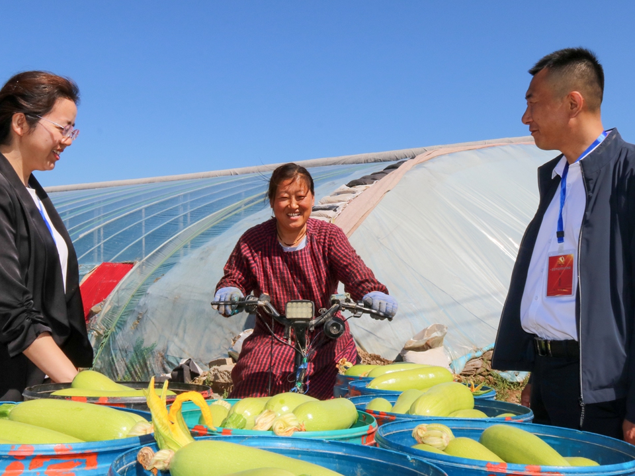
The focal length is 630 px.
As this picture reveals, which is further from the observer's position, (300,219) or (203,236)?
(203,236)

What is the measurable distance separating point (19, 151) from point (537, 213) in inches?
83.6

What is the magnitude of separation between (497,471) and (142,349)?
23.0 ft

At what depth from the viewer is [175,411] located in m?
1.20

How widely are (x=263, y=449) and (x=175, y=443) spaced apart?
0.53 feet

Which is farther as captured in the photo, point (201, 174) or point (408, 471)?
point (201, 174)

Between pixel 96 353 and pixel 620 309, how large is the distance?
714cm

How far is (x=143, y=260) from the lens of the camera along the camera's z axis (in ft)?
29.6

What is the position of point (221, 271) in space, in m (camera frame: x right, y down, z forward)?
(-1.19, 0.42, 7.87)

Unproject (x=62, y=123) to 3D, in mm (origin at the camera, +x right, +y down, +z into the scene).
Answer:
(-1016, -454, 2506)

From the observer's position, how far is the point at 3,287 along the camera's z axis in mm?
2050

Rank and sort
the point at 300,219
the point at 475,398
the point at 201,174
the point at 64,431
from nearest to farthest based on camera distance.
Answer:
the point at 64,431, the point at 475,398, the point at 300,219, the point at 201,174

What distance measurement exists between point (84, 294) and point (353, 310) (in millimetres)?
6679

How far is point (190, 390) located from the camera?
1.88 m

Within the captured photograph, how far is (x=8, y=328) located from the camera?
6.63 ft

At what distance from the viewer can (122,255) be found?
9.36 m

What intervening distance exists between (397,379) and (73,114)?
1645 millimetres

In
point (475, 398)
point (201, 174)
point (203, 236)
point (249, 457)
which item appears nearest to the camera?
point (249, 457)

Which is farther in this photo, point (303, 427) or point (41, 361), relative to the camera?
point (41, 361)

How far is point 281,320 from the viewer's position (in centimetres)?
315

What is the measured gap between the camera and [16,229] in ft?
7.40

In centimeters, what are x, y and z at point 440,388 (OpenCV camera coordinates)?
(35, 43, 181)

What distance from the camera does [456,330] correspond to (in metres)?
7.61
